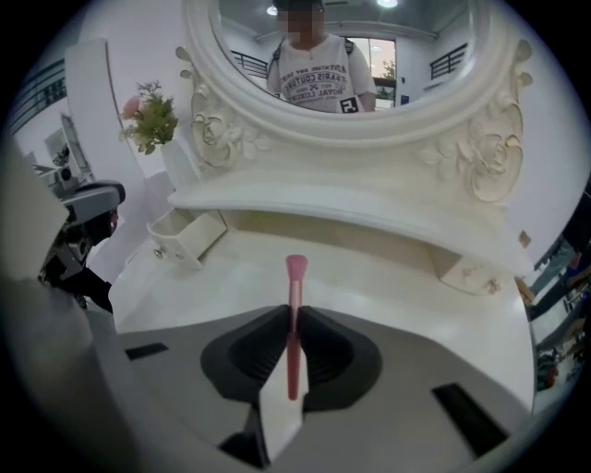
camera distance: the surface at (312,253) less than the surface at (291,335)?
nope

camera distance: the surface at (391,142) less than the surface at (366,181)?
yep

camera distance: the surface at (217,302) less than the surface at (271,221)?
yep

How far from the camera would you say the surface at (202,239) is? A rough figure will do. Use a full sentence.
Measured from the camera, the surface at (202,239) is 9 inches away.

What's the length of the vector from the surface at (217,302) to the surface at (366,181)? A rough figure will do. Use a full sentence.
The vector from the surface at (217,302) to the surface at (366,181) has a length of 12 inches.

